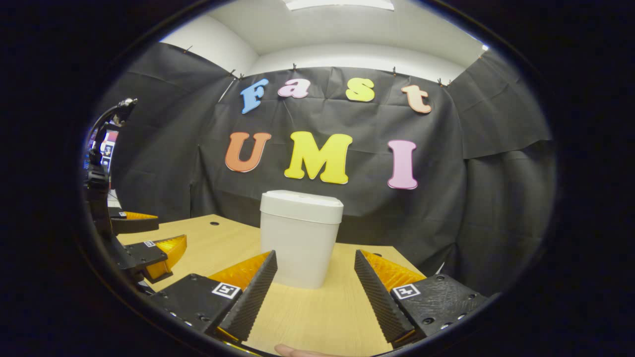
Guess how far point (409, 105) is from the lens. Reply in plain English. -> Point (409, 105) is at a depth of 780 mm.
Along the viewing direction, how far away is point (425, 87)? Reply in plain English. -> The picture puts point (425, 87) at a depth of 753 mm.
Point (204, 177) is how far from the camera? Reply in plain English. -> Measured from the camera, point (204, 177) is 899 mm away.
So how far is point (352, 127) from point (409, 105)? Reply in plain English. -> The distance of point (352, 127) from point (409, 105) is about 444 mm.
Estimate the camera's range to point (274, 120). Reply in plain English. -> Point (274, 120) sits 920 mm from the camera.
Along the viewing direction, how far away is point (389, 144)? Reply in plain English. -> Looking through the camera, point (389, 144) is about 786 mm away.
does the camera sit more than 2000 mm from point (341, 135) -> no
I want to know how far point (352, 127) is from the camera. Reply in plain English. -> In camera coordinates, point (352, 127) has a depth of 854 mm.
